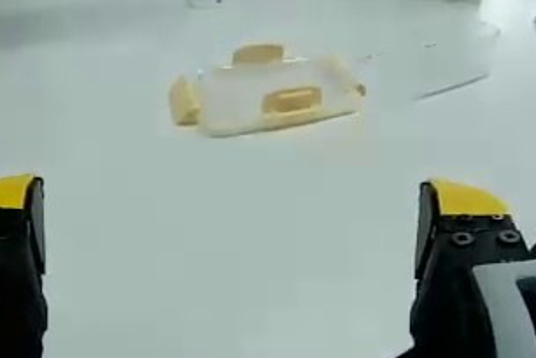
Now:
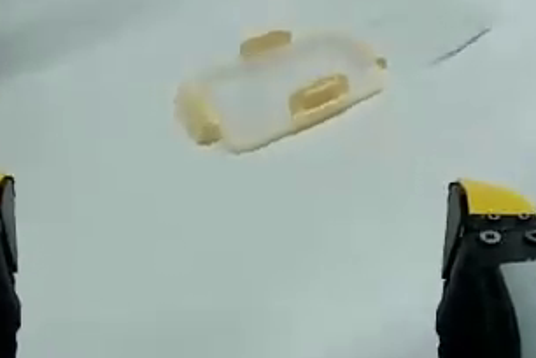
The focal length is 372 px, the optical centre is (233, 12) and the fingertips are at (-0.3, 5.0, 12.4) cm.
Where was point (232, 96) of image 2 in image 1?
[214, 87]
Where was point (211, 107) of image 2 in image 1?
[194, 95]
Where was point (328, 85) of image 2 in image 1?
[302, 93]
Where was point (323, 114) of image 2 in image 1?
[296, 120]
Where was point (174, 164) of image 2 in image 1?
[153, 139]
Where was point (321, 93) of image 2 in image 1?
[294, 100]
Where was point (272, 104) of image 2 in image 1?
[249, 101]
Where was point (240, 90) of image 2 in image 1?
[222, 84]
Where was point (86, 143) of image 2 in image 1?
[82, 110]
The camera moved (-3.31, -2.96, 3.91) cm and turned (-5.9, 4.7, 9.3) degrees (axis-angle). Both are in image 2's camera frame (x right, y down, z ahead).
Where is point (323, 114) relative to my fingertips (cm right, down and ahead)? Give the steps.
In image 1: (296, 120)
Lens distortion: small
Corrected for the turn = (296, 120) rotated by (5.9, -4.7, -9.3) degrees = (277, 70)
Disparity in x = 277 - 323 = -46 px
Pixels from centre = 277 - 233 = 44 px
Depth = (focal length * move right - pixels from centre * move ahead) / disparity = (372 * (-3.31) - 44 * 3.91) / (-46) = (-1231.32 - 172.04) / (-46) = -1403.36 / (-46) = 30.5 cm
Right of the camera ≈ 7.7 cm
Down from the camera ≈ 8.8 cm
From the fingertips = (right, down, depth) - fingertips = (7.7, 8.8, 30.5) - (-0.3, 5.0, 12.4) = (8.0, 3.8, 18.1) cm
Would closing now pinch that exact spot? no
